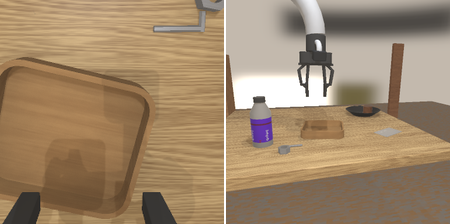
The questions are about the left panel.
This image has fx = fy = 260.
[request] Does the spot at column 179, row 149 lie farther from the camera than the hex key at column 184, row 27?
[reply] yes
[request] Work out how far the tray at column 64, row 137 is from the camera's viewpoint. In cm, please.
[reply] It's about 24 cm away.
[request] Estimate how far from the lens the spot at column 204, row 129 is. In cm, please.
[reply] It's about 25 cm away.
[request] Distance of the spot at column 107, row 97 from the lens, in cm?
[reply] Roughly 23 cm from the viewpoint.
[request] From this vantage point, how far off is the spot at column 61, row 159, in cm?
[reply] About 24 cm from the camera.
